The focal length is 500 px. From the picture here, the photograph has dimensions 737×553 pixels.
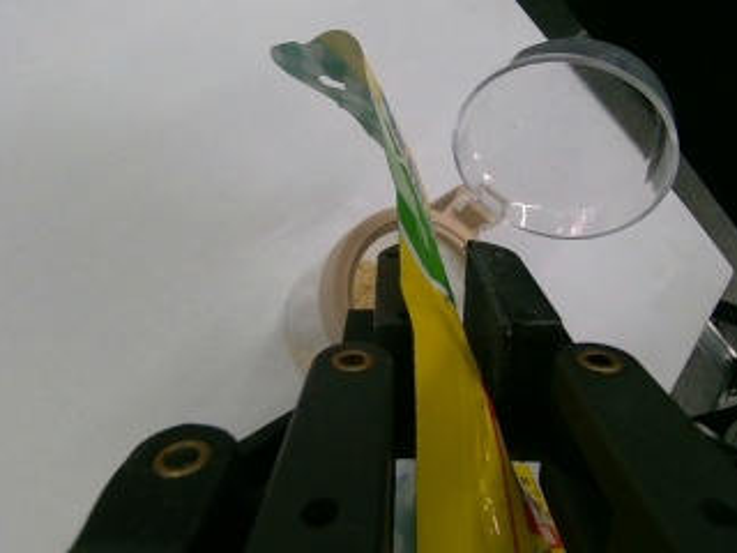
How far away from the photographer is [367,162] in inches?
12.48

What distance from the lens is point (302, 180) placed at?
0.982 feet

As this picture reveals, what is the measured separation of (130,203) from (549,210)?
0.21m

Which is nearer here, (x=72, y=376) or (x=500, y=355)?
(x=500, y=355)

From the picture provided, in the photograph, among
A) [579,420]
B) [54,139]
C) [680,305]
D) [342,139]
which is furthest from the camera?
[680,305]

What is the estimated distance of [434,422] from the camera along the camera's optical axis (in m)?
0.08

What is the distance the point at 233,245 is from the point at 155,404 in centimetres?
9.0

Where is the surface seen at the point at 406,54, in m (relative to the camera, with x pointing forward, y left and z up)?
(0.346, -0.027, 0.155)

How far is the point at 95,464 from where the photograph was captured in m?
0.23

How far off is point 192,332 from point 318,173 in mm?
117

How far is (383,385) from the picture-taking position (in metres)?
0.07

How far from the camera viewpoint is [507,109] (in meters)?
0.19

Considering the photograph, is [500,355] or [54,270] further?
[54,270]

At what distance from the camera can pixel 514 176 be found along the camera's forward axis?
206 millimetres

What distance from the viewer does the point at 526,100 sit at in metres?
0.18

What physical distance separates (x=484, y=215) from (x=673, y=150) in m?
0.08

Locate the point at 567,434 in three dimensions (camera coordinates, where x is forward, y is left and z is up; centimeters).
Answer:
(7.4, -3.0, -2.4)

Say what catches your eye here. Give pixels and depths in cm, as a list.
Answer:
- packet (447, 390): 8.1 cm
- small jar (351, 270): 19.8 cm
